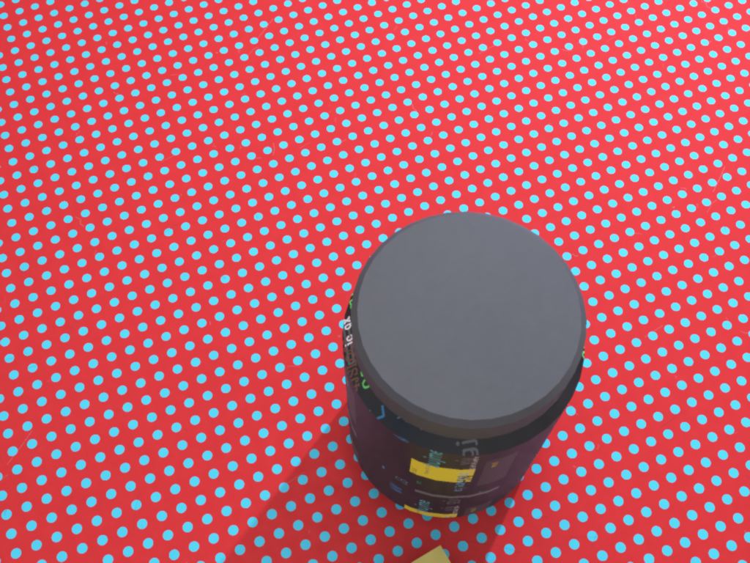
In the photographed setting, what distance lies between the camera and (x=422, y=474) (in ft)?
1.012

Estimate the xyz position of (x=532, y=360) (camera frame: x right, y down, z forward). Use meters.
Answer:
(0.046, 0.023, 0.271)

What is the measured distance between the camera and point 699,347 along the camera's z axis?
0.401m

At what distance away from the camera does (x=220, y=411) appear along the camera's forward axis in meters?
0.388

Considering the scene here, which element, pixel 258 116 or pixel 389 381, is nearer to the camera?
pixel 389 381

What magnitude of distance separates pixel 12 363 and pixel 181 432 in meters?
0.081

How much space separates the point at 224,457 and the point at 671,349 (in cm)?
19.7

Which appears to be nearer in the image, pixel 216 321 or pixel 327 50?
pixel 216 321

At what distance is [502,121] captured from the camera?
17.78 inches

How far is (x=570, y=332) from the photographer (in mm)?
274

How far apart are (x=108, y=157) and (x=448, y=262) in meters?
0.224

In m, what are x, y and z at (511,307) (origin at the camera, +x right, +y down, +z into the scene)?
(0.041, 0.008, 0.278)

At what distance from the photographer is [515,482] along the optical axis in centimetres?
35.0

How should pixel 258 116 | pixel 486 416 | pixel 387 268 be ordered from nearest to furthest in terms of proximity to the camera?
pixel 486 416
pixel 387 268
pixel 258 116

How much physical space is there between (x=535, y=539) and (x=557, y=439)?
42 millimetres

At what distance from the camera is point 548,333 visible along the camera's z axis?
274 mm

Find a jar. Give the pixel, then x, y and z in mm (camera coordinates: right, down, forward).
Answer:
[459, 360], at (25, 23, 271)

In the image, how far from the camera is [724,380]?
39.4 centimetres
